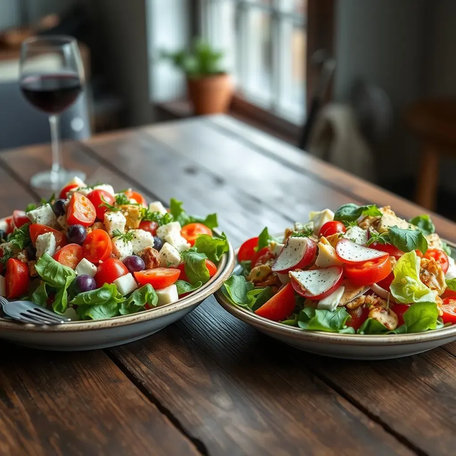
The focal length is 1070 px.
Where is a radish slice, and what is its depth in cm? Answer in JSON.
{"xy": [316, 282], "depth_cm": 94.8}
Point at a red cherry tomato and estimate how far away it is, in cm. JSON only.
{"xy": [368, 271], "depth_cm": 94.2}
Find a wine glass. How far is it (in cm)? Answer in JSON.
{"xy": [52, 93], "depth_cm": 136.5}
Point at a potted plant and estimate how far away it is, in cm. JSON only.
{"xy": [204, 77], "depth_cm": 246.5}
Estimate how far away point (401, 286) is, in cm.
94.9
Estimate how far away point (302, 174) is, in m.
1.447
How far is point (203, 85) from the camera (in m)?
2.457
